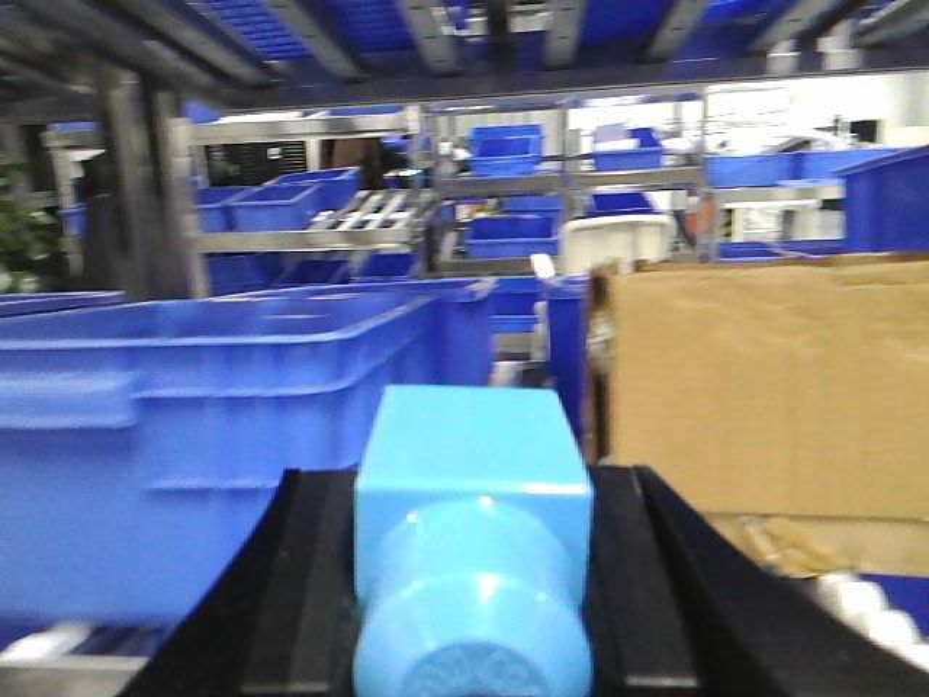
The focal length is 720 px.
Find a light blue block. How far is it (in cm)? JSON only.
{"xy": [475, 494], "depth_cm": 9.0}
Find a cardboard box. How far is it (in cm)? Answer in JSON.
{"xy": [770, 385], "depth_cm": 43.5}
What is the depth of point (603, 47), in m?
0.999
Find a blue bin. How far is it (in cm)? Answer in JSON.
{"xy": [156, 420], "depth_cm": 37.1}
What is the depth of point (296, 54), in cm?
97.8
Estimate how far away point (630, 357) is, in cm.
44.9
